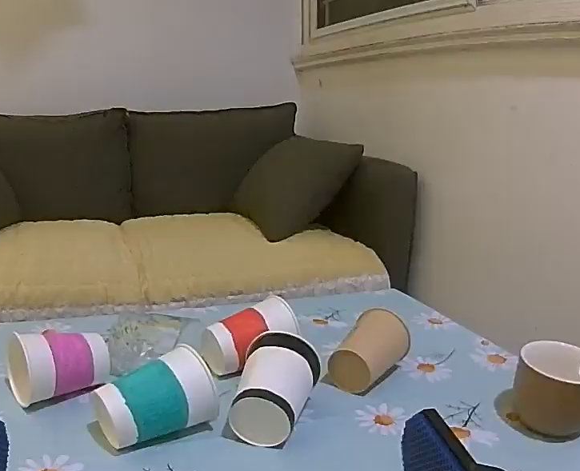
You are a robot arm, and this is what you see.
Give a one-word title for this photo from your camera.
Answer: Cups
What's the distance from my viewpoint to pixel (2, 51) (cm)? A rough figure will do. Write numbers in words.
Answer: One hundred thirty-two centimetres.
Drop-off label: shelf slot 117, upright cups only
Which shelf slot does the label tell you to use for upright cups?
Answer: Slot 117
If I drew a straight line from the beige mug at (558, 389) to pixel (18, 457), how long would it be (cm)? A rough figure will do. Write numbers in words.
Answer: Forty-eight centimetres.
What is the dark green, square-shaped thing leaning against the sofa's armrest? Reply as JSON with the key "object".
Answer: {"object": "cushion"}
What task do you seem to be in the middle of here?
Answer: I seem to be about to pick up or stand up the cups lying on the table.
